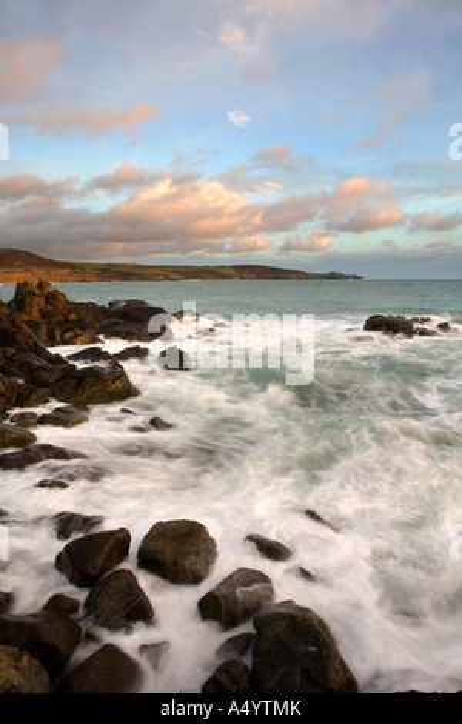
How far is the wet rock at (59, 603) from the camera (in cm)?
405.7
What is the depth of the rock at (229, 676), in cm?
335.2
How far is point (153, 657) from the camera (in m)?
3.828
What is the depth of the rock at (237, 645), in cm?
378.4
